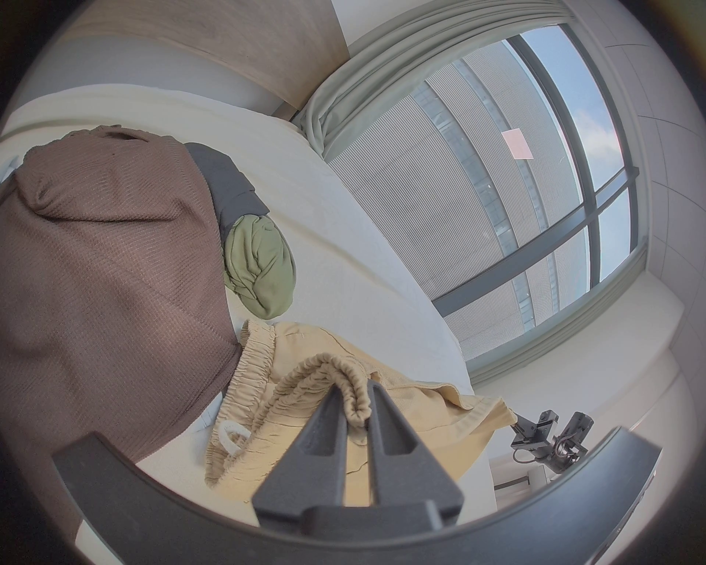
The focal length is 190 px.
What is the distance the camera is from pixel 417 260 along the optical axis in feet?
4.302

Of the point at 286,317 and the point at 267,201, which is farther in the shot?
the point at 267,201

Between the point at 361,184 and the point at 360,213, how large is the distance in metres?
0.338

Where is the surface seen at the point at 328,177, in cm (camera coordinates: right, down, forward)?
(-10.8, -47.0, 77.7)

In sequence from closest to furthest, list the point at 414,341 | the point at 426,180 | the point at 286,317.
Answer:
the point at 286,317
the point at 414,341
the point at 426,180

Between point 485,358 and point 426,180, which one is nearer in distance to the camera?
point 426,180

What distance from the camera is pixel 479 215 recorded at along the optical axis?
1.081 meters

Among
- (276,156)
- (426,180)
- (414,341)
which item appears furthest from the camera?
(426,180)

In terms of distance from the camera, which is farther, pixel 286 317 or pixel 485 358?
pixel 485 358

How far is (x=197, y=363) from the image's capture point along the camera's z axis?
0.355ft

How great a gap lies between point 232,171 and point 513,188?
4.934 feet

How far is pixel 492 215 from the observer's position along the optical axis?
106.7 cm

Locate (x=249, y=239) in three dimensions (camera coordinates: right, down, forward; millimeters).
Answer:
(-113, -48, 192)

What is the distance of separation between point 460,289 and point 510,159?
984 mm

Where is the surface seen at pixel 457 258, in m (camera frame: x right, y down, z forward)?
(0.753, -0.181, 1.261)

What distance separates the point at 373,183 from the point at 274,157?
0.763 metres

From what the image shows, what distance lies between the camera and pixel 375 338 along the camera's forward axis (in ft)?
1.259

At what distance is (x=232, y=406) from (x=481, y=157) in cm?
144.4

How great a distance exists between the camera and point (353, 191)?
1.094 meters

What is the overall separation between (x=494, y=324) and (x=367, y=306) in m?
1.564

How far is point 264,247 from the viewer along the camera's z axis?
0.203m

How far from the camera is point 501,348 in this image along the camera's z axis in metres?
1.388

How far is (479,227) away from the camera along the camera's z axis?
44.18 inches
